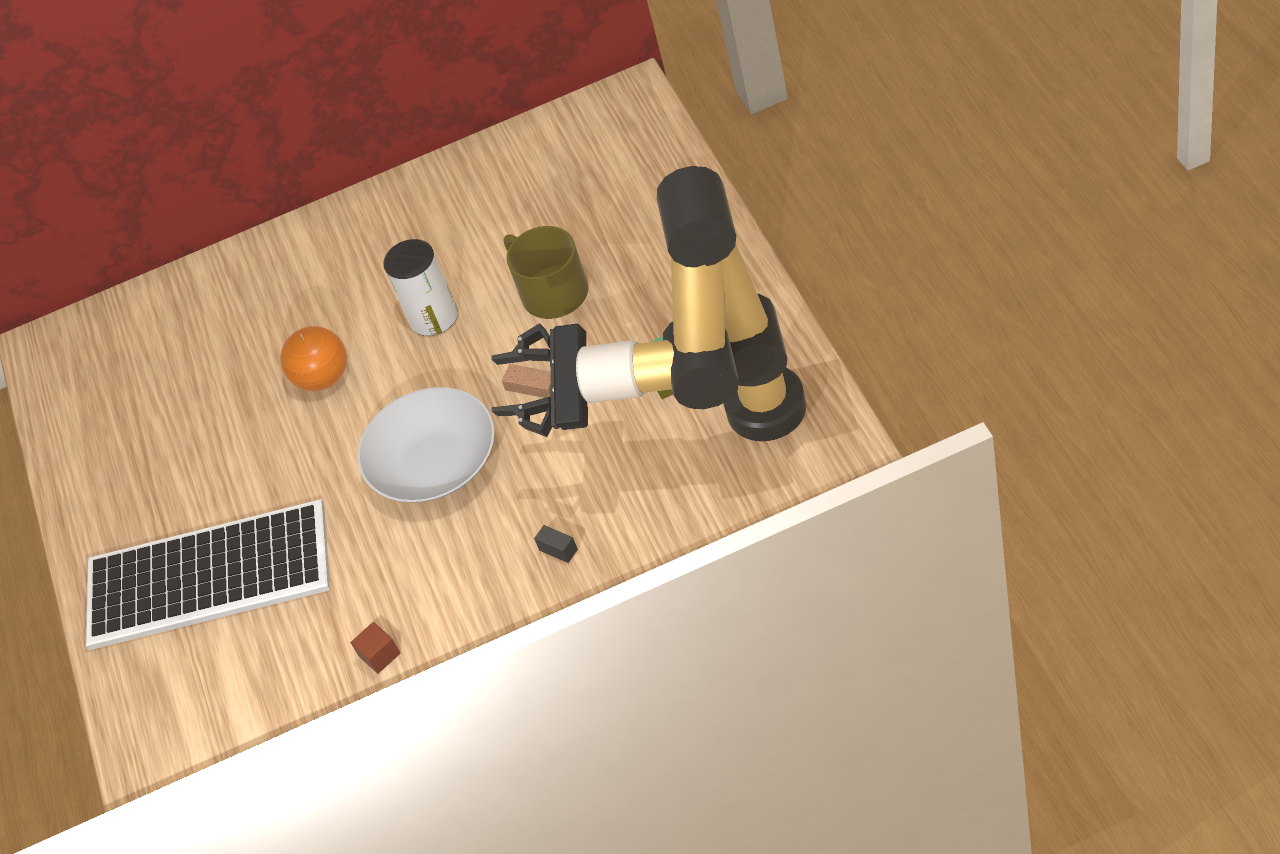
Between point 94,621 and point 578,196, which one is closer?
point 94,621

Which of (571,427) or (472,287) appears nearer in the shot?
(571,427)

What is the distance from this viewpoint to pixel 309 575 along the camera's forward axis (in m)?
2.327

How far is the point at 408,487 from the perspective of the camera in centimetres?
239.3

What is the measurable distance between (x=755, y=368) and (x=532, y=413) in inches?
10.21

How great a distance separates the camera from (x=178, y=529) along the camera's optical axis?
2.431m

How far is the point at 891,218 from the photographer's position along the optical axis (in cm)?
373.1

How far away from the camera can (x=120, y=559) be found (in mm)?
2401

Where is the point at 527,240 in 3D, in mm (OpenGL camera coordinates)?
(-145, 240, -2518)

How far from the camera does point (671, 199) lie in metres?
2.066

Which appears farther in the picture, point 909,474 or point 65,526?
point 65,526

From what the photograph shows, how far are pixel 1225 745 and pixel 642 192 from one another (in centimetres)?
123.6

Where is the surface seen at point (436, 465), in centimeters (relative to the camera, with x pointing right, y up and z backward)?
(-25.0, -4.7, -240.6)

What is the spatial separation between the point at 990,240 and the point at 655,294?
51.88 inches

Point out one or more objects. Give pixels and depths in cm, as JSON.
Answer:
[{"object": "keyboard", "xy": [206, 574], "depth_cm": 235.9}, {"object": "mug", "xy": [546, 271], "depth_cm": 256.4}]

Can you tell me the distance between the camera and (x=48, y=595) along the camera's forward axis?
358.7cm

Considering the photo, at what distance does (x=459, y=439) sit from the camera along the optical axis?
242.3 cm

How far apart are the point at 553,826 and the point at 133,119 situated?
3.557 ft
